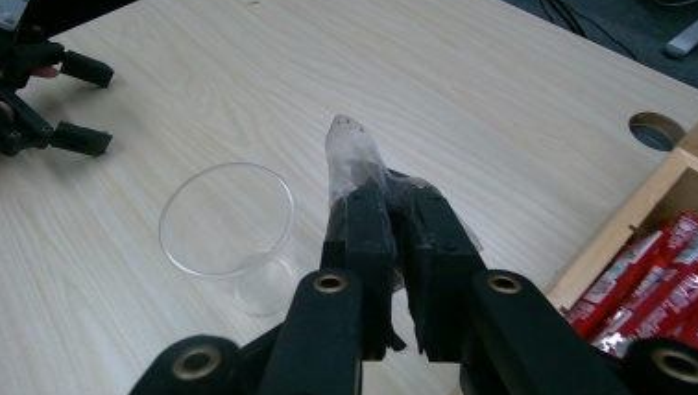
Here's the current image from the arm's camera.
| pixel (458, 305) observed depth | 79mm |
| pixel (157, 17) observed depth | 482mm |
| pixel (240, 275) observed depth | 196mm |
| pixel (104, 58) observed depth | 443mm |
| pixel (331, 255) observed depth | 86mm |
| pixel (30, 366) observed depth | 263mm |
